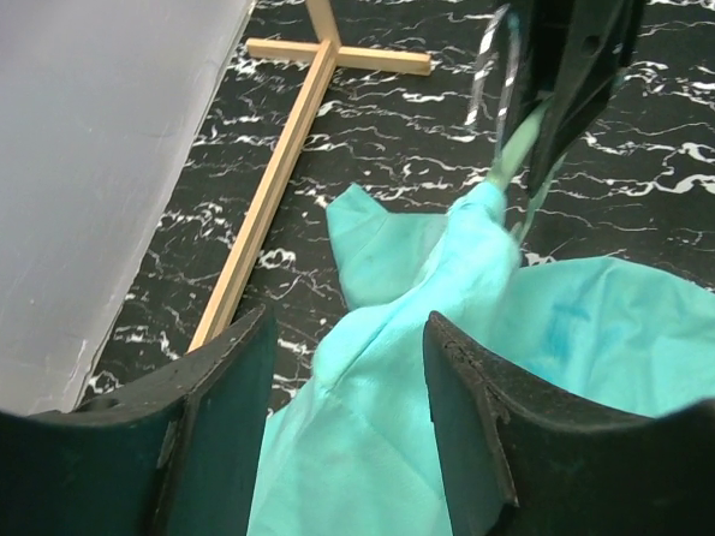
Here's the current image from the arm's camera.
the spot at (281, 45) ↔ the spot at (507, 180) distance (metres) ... 0.54
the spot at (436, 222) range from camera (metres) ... 0.51
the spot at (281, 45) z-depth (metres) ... 0.66
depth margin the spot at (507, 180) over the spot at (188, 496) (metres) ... 0.15
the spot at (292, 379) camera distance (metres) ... 0.49
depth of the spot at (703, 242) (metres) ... 0.46
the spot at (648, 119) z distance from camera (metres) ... 0.52
